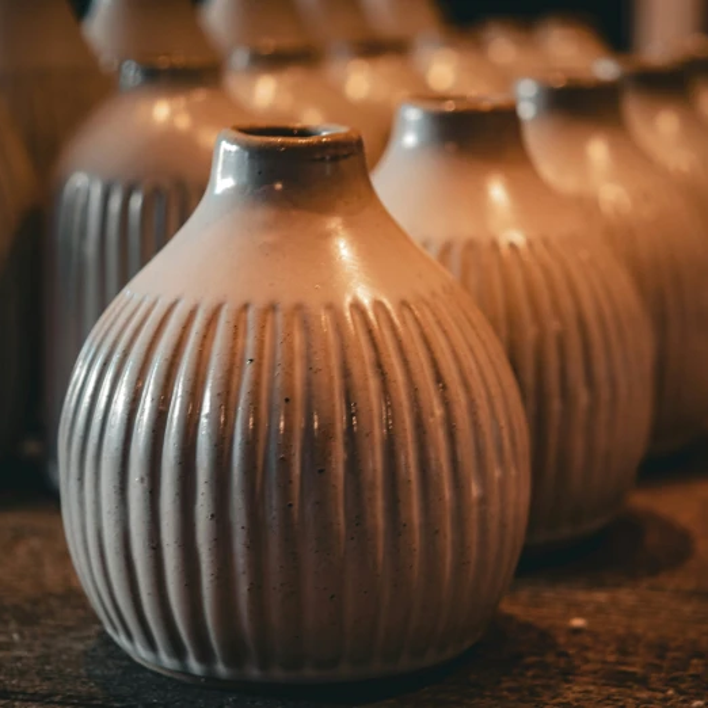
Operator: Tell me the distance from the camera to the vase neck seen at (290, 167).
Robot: 54.0 cm
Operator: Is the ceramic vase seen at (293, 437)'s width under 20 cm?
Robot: Yes
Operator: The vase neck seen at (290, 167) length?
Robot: 3.4 cm
